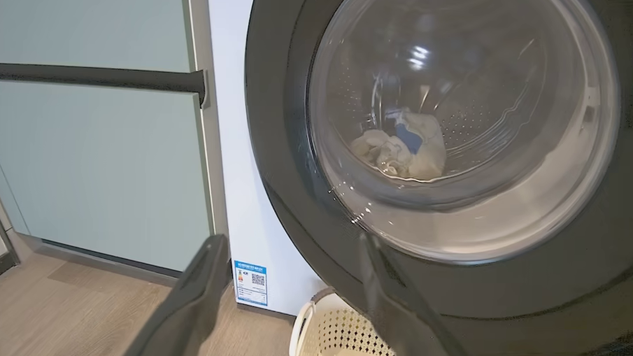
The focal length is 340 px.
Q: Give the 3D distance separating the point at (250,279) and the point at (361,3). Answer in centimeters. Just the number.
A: 51.4
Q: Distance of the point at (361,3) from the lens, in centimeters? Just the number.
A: 40.6
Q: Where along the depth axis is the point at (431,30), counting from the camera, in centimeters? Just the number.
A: 40.8
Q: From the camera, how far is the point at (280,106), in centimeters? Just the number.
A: 45.9
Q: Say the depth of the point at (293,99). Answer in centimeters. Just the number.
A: 46.2
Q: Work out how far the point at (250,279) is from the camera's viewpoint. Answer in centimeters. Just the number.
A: 66.8
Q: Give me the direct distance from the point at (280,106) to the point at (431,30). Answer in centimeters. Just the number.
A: 20.2
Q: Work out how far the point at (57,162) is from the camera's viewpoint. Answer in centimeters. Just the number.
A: 64.5
